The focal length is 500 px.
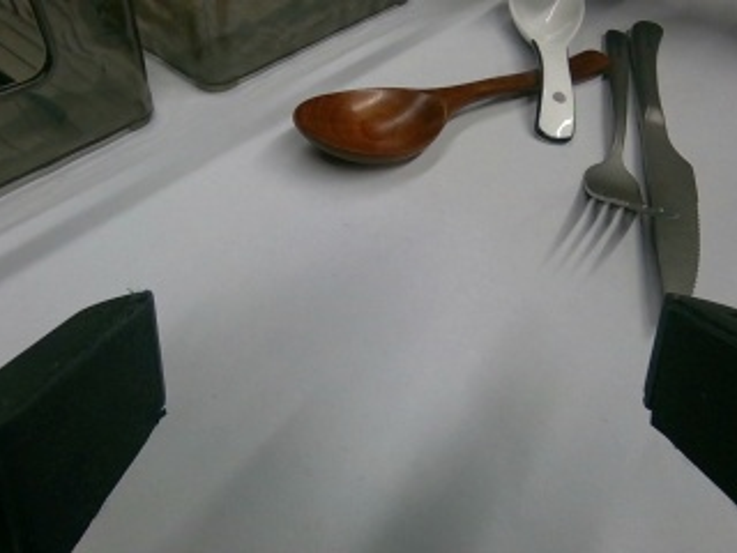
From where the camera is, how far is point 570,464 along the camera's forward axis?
13.3 centimetres

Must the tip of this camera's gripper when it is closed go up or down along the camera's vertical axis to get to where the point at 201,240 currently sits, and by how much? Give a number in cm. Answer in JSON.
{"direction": "up", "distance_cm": 1.9}

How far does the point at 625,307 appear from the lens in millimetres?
169

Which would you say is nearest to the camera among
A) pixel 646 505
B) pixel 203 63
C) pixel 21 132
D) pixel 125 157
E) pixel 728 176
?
pixel 646 505

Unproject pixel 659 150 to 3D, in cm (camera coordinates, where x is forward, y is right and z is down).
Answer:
(21.9, 12.7, -5.5)

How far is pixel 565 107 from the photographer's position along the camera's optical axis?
230mm

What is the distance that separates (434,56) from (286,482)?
0.214 metres

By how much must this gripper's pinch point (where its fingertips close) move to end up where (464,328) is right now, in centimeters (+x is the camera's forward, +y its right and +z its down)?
(4.1, 2.2, 0.8)

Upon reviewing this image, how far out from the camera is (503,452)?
0.434 feet

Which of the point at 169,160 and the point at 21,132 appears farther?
the point at 169,160

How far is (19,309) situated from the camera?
13.8 cm

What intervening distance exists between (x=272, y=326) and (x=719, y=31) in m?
0.343

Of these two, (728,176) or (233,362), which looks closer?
(233,362)

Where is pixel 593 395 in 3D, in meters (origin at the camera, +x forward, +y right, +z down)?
(0.147, 0.065, 0.035)

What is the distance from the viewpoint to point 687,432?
76mm

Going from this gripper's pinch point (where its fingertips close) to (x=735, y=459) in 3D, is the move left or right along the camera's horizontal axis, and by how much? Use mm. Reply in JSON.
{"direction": "right", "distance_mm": 43}

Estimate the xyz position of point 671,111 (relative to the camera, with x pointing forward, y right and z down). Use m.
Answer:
(0.250, 0.151, -0.082)

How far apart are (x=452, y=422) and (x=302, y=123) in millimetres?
113

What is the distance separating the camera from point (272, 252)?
0.162 metres

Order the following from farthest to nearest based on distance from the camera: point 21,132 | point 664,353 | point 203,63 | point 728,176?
1. point 728,176
2. point 203,63
3. point 21,132
4. point 664,353

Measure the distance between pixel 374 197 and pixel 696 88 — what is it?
0.670 feet

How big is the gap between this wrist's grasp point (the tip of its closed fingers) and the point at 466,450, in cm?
4.6

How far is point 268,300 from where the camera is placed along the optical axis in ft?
0.495

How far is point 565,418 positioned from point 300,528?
0.255 ft

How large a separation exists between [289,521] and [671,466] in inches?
4.05

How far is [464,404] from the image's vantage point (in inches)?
5.48

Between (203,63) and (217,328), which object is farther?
(203,63)
